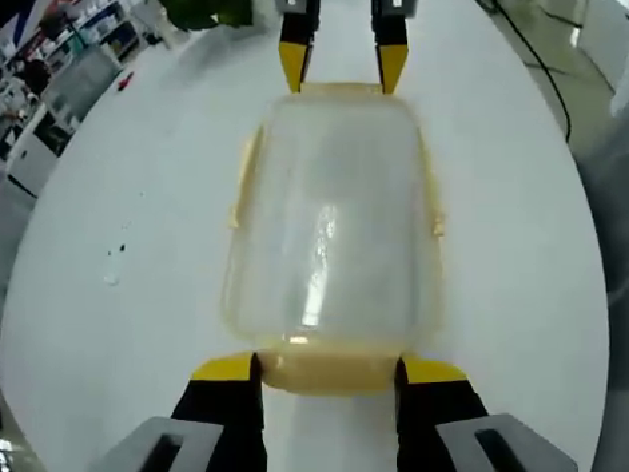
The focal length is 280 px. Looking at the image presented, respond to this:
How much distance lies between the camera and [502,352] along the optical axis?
18.3cm

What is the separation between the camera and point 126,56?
320.6cm

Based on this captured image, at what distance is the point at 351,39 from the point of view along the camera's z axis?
0.42 meters

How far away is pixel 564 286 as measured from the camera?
0.19 m

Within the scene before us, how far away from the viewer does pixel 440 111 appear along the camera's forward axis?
0.991 ft

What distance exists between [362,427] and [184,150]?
0.41 metres

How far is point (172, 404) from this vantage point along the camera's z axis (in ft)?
0.74

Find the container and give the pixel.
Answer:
(333, 236)

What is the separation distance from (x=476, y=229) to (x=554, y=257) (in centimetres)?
9.1

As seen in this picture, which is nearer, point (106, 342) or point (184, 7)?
point (106, 342)

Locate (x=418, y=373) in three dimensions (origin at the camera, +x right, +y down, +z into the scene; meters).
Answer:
(0.036, 0.050, 0.088)

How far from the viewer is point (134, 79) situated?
25.00 inches

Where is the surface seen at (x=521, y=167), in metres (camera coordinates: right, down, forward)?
(0.227, -0.073, 0.245)

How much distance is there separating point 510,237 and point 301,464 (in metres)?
0.28

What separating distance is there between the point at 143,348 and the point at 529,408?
385 mm

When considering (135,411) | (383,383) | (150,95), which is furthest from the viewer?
(150,95)

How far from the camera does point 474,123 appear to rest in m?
0.28

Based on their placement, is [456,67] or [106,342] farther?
[456,67]
